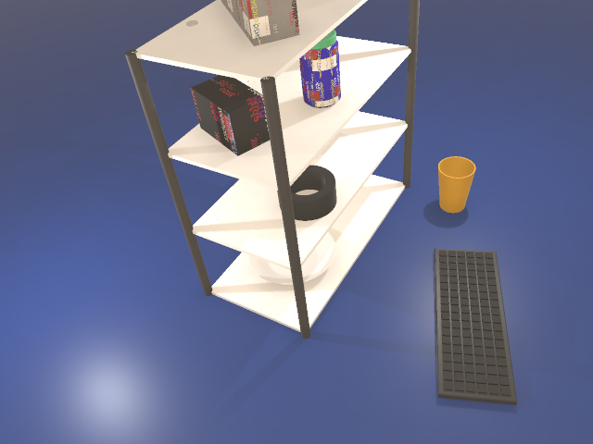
Prompt: From the camera, how far is the jar at pixel 321,73?
Response: 93.8 cm, roughly.

Prompt: Tell me the distance between the keyboard at pixel 472,328 and the jar at pixel 321,73.
Response: 55.3 cm

Prompt: Is the spot at 325,284 farther from the camera than the box at pixel 231,113? Yes or no?
Response: Yes

